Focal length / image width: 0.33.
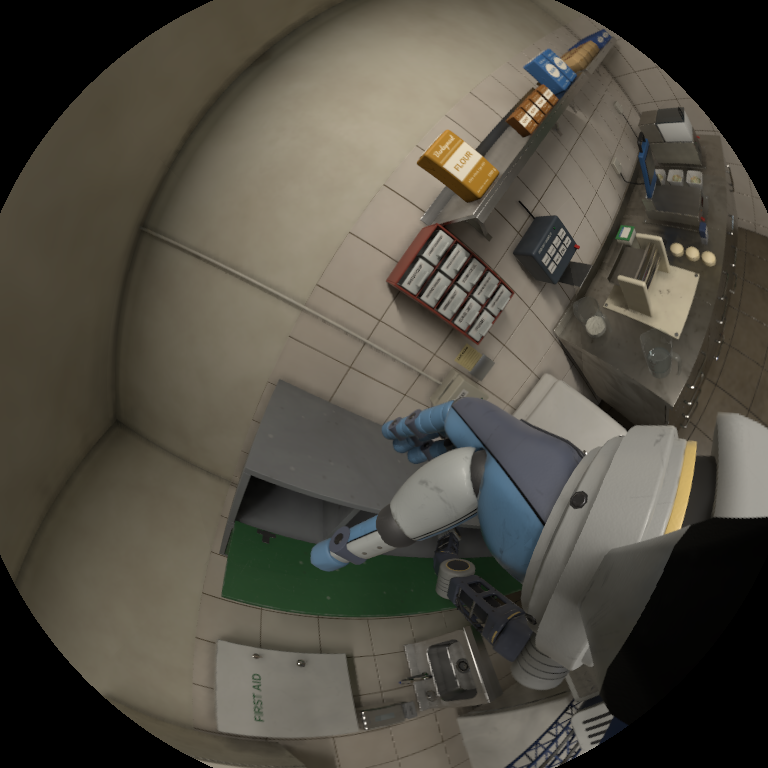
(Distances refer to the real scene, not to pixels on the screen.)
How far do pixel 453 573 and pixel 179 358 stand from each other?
1.167 metres

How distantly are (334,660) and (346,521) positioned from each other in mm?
599

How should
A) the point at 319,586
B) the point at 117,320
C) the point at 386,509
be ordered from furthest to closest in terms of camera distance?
the point at 117,320, the point at 319,586, the point at 386,509

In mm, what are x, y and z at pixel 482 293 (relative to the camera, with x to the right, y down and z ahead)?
(307, -282, 716)

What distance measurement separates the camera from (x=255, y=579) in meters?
0.444

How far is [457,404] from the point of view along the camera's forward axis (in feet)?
0.372

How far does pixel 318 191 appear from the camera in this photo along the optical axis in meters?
0.613

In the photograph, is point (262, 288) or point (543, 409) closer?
point (262, 288)

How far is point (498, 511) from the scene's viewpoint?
0.186 feet

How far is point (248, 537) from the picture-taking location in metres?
0.554

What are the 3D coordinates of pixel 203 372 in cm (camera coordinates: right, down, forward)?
(-70.2, -4.5, 81.2)

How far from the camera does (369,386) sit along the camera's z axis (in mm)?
960

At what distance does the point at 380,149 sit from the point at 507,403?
3.897ft

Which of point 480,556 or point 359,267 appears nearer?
point 359,267

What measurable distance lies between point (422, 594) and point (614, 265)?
4.752ft

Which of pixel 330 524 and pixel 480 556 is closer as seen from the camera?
pixel 330 524

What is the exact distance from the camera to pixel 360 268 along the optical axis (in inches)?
29.71

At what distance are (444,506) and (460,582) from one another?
0.611 meters

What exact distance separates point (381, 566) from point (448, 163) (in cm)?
117.4

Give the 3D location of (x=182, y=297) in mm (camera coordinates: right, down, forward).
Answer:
(-722, -310, 669)

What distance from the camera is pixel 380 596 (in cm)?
58.5

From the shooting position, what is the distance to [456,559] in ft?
1.881

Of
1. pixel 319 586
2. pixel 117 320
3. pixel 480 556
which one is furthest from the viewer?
pixel 480 556
